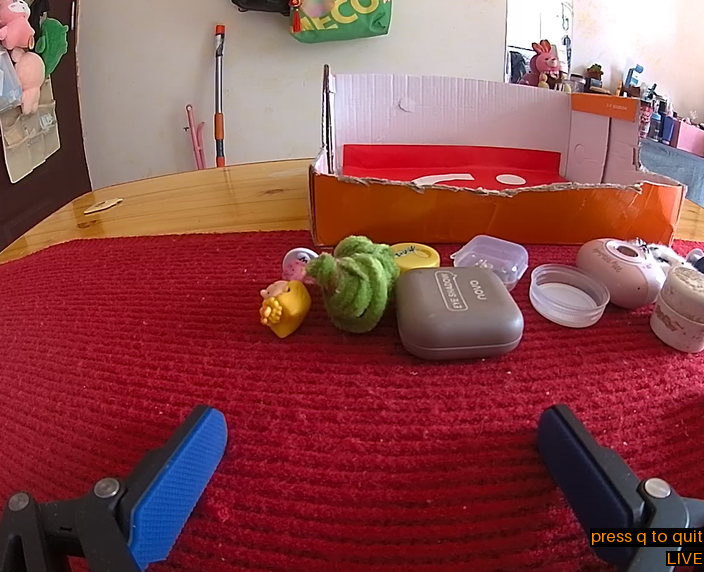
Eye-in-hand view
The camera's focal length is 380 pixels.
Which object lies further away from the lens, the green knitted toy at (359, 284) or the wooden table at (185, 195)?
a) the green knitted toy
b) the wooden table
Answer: b
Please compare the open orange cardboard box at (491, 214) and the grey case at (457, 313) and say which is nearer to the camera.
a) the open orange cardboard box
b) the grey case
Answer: b
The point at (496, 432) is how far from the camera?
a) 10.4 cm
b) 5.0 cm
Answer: a
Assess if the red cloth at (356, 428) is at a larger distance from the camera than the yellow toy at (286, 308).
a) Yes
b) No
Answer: b
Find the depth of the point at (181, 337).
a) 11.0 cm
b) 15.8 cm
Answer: b
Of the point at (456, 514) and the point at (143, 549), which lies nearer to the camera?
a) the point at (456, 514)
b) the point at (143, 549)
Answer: b
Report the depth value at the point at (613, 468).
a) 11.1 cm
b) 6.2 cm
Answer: b
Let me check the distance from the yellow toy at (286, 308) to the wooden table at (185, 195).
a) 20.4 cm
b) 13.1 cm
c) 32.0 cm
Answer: c
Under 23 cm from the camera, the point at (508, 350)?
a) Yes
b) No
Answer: a
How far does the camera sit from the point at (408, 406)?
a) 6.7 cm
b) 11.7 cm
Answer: b
